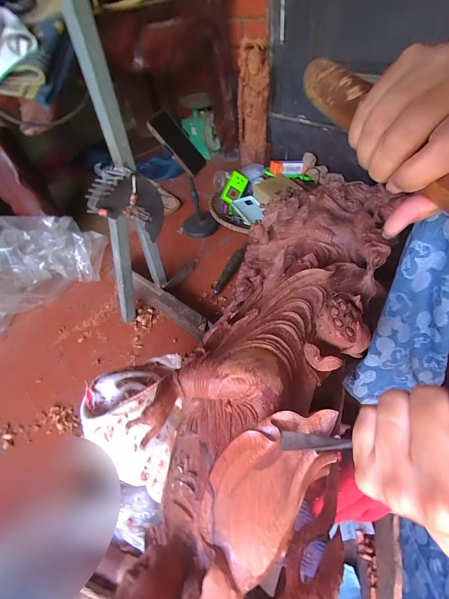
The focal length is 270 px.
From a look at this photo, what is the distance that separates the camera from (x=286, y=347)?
0.273 m

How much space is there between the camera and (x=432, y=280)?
262mm

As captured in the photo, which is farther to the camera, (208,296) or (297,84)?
(297,84)

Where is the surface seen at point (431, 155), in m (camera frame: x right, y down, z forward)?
(0.108, -0.075, 0.144)

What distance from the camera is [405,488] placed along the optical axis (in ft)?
0.415

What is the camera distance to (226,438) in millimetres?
216

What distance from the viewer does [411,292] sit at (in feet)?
0.885

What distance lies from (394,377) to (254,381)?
192mm

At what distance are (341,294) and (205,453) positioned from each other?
0.629 feet

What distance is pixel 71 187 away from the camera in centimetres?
113.3

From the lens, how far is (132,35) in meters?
0.660

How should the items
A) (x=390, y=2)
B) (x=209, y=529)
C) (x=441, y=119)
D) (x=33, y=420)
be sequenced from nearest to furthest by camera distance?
(x=441, y=119) < (x=209, y=529) < (x=33, y=420) < (x=390, y=2)

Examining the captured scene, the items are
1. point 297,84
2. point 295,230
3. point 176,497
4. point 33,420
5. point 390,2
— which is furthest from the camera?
point 297,84

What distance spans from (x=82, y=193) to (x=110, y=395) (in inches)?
41.62

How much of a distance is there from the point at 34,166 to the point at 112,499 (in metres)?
1.182

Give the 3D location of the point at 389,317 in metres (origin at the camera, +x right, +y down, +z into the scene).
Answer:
(0.173, 0.019, 0.288)

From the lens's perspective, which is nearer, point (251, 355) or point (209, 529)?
point (209, 529)

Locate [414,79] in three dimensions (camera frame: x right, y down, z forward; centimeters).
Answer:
(10.9, -12.6, 15.7)

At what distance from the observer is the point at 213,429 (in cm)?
22.5

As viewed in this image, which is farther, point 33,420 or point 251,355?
point 33,420

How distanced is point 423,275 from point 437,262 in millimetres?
16

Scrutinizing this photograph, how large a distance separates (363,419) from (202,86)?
3.880ft

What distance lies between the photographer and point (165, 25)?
66.1 centimetres
